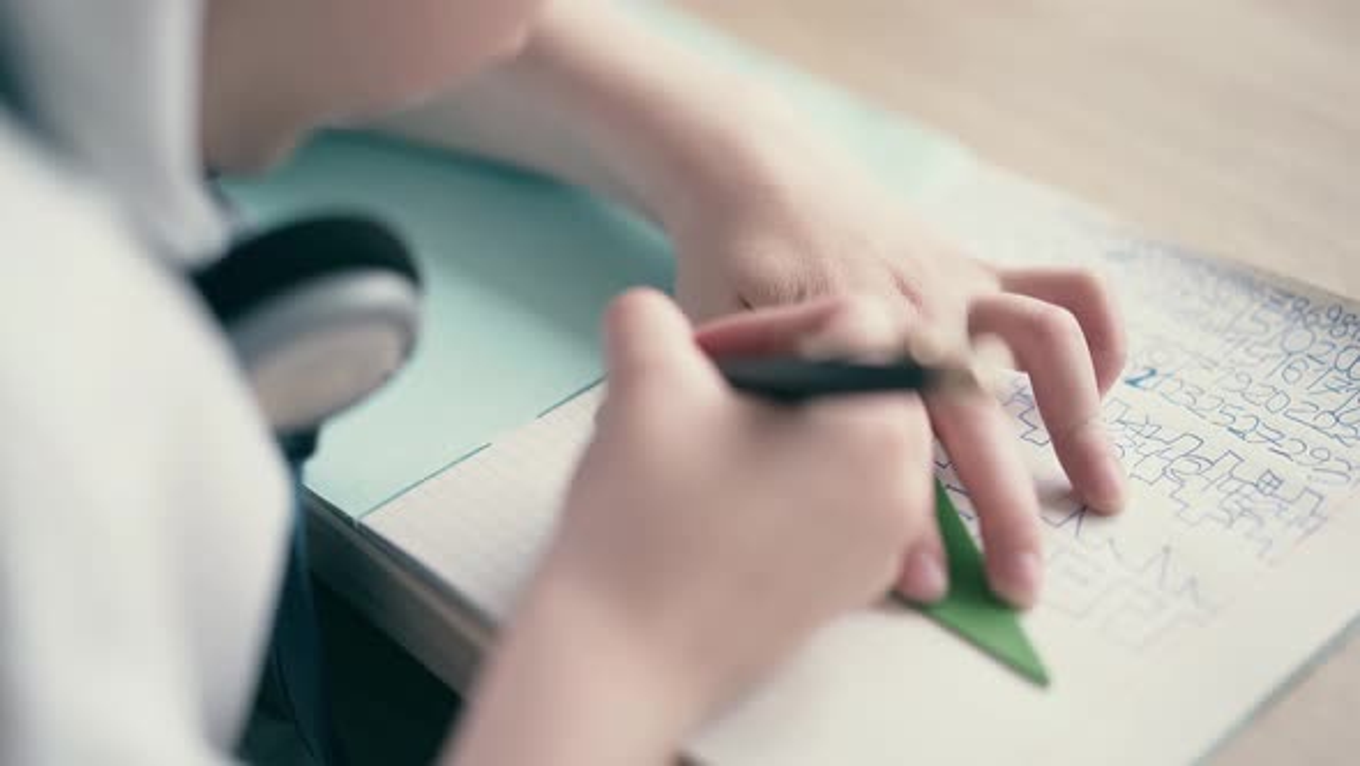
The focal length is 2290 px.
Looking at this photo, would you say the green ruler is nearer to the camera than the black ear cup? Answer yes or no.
no
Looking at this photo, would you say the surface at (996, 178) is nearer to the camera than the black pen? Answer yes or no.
no
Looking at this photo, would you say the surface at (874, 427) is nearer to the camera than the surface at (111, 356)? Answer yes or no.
no
